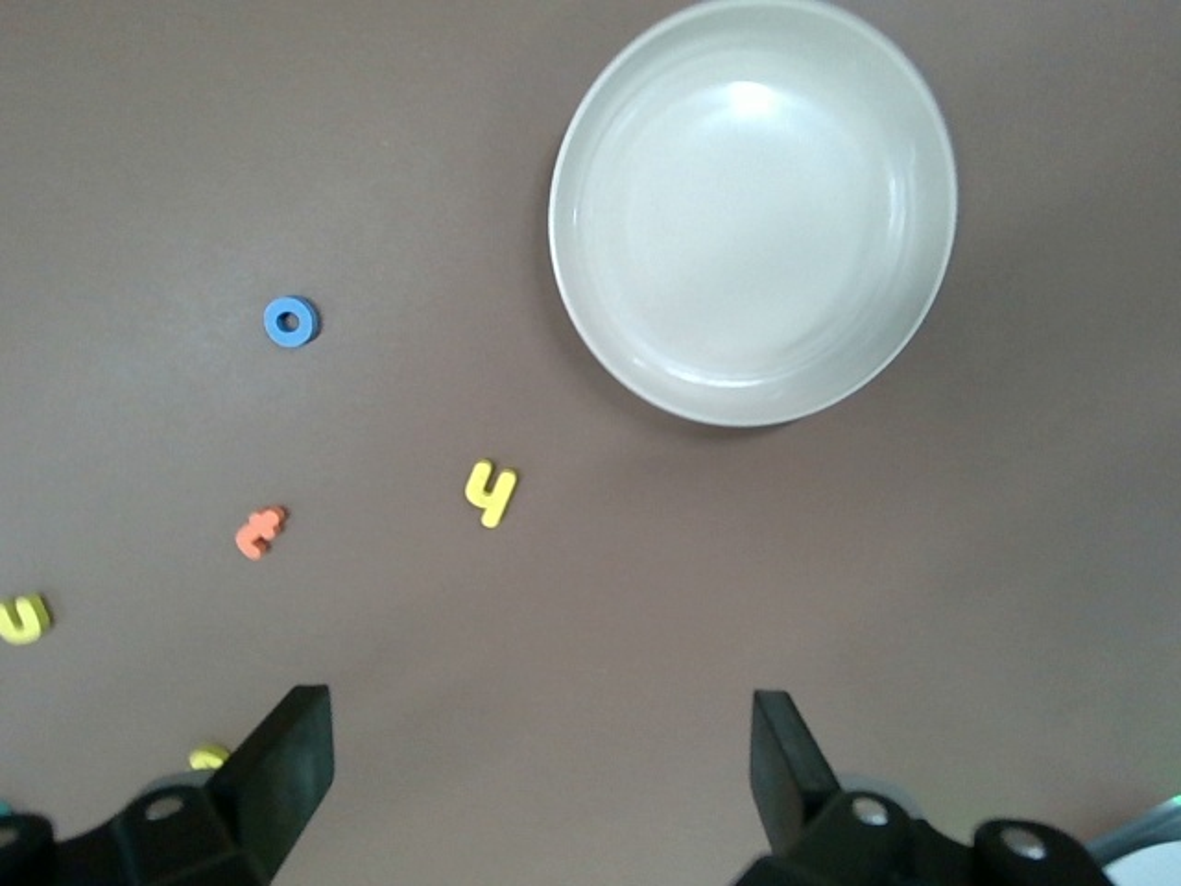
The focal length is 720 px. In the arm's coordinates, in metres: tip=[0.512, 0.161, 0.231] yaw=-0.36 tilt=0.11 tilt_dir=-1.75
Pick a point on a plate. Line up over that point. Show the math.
Plate: pixel (751, 192)
Spot straight below the gripper: (562, 460)
Offset right in the image ≈ 0.098 m
Offset up in the image ≈ 0.138 m
Image right, in the arm's axes = (cos(yaw), sin(yaw)) = (cos(-0.36), sin(-0.36)) = (0.936, -0.352)
Image up, in the arm's axes = (-sin(yaw), cos(yaw)) = (0.352, 0.936)
Move = offset right × image right + offset up × image up = 0.098 × (0.936, -0.352) + 0.138 × (0.352, 0.936) = (0.140, 0.095) m
Goal = tip + move = (0.512, 0.161) + (0.140, 0.095) = (0.652, 0.256) m
Length of the move = √(0.140² + 0.095²) = 0.169 m
Already lined up (within 0.02 m)? 0.169 ≥ 0.02, so no
